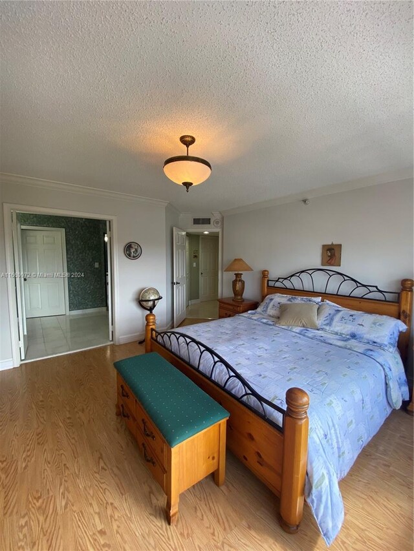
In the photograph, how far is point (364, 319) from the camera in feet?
8.00

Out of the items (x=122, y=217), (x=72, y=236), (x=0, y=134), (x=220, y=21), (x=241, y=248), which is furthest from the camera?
(x=72, y=236)

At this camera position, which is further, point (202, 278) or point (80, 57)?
point (202, 278)

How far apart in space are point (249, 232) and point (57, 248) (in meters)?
4.42

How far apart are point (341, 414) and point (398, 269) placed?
2.08 metres

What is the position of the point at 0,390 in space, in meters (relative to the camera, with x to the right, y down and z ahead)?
(-2.27, 1.27, 2.54)

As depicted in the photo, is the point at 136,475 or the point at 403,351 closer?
the point at 136,475

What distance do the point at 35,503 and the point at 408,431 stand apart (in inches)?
113

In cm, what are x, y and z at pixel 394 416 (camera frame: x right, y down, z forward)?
(181, 136, 222)

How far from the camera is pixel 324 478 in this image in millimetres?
1161

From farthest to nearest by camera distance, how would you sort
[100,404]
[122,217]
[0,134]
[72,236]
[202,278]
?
[202,278], [72,236], [122,217], [100,404], [0,134]

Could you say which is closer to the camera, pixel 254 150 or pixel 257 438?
pixel 257 438

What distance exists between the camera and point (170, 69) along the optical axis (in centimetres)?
123

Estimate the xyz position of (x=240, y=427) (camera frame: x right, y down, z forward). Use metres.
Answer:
(0.22, 0.99, 1.49)

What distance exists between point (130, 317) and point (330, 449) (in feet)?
11.2

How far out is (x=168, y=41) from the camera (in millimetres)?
1077

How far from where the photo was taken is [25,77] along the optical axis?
1285 mm

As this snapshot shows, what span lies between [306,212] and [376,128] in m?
1.71

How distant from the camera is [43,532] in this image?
1245 mm

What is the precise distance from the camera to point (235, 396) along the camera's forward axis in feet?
5.08

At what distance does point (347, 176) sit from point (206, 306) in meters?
4.78

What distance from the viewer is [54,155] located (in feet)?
7.60

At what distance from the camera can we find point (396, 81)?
1.31 m
